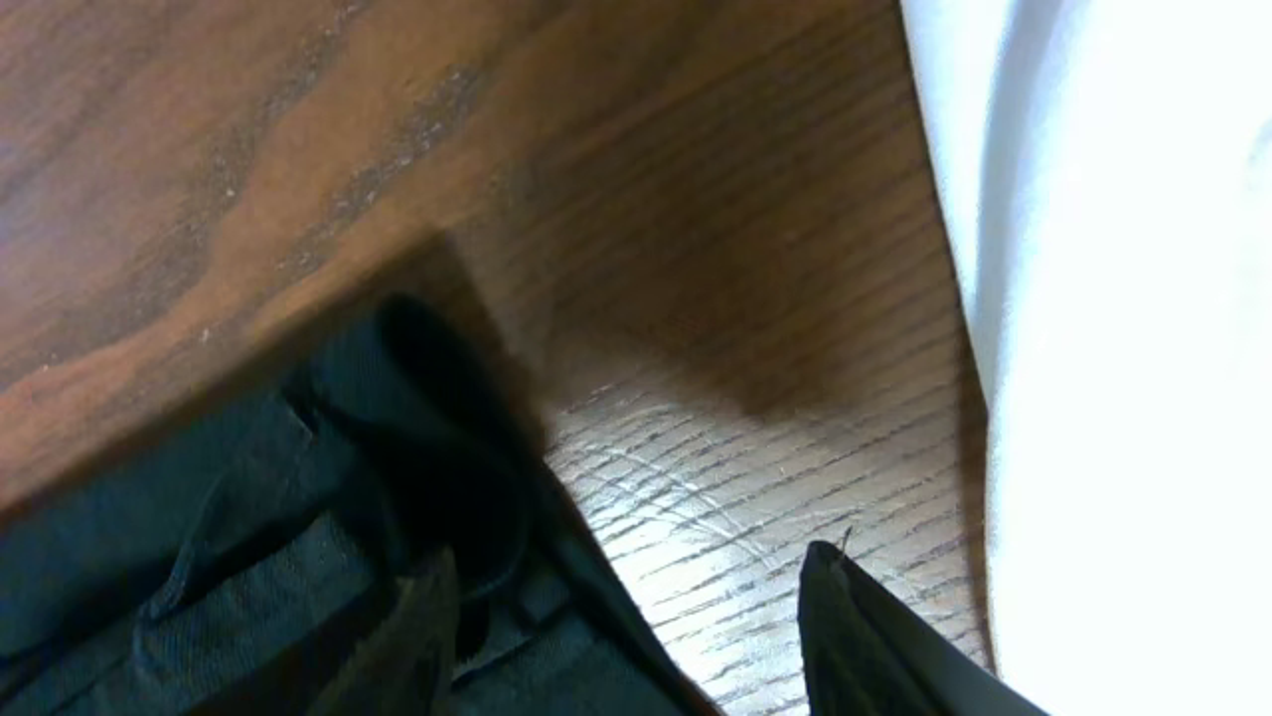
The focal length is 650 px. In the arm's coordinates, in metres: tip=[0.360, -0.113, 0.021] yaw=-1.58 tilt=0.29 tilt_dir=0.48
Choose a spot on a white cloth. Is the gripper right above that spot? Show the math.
White cloth: pixel (1098, 100)
Spot straight below the gripper: (653, 506)
Error right in the image ≈ 0.068 m
Error up in the image ≈ 0.072 m
Image right, in the arm's axes = (cos(yaw), sin(yaw)) = (cos(-1.58), sin(-1.58)) = (-0.009, -1.000)
Image up, in the arm's axes = (-sin(yaw), cos(yaw)) = (1.000, -0.009)
Move = error right · image right + error up · image up = 0.068 · (-0.009, -1.000) + 0.072 · (1.000, -0.009) = (0.071, -0.069) m
New position = tip + move = (0.360, -0.113) + (0.071, -0.069) = (0.431, -0.182) m
Length of the move = √(0.071² + (-0.069)²) = 0.099 m
Lined up (within 0.02 m)? 0.099 ≥ 0.02, so no
